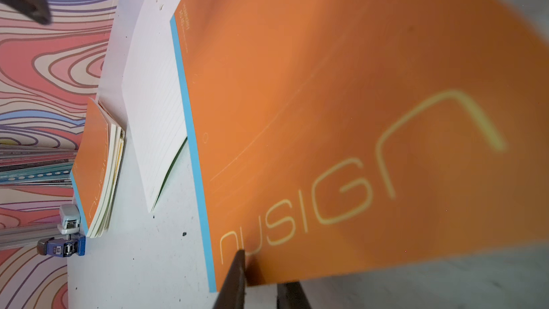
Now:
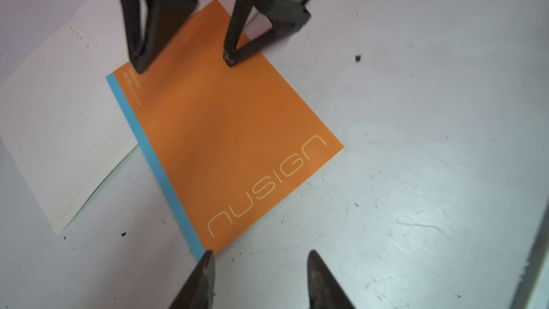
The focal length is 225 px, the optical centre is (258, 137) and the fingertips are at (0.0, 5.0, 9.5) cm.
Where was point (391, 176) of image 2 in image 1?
out of view
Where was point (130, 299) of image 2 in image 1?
out of view
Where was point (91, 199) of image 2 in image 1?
[166, 184]
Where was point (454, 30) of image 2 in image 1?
out of view
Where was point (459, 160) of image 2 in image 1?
out of view
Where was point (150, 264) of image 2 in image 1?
[203, 283]
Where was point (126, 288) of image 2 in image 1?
[186, 296]
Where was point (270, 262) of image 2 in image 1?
out of view
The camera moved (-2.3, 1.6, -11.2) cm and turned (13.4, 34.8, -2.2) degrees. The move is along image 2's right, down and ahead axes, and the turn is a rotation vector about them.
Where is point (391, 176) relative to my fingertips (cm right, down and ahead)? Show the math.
Same point in image 1: out of view, so can't triangulate
Estimated depth ≈ 18.2 cm
Right of the camera ≈ 10.8 cm
Down from the camera ≈ 3.0 cm
From the fingertips = (right, down, depth) - fingertips = (10.8, 3.0, 18.2) - (0.0, 5.0, 9.5) = (10.8, -2.0, 8.7) cm
Between the fingers? no
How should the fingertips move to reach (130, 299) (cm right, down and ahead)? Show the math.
Same point in image 1: out of view, so can't triangulate
Estimated depth ≈ 18.7 cm
Right of the camera ≈ -10.7 cm
Down from the camera ≈ 12.7 cm
From the fingertips = (right, down, depth) - fingertips = (-10.7, 12.7, 18.7) - (0.0, 5.0, 9.5) = (-10.7, 7.7, 9.2) cm
Between the fingers? no
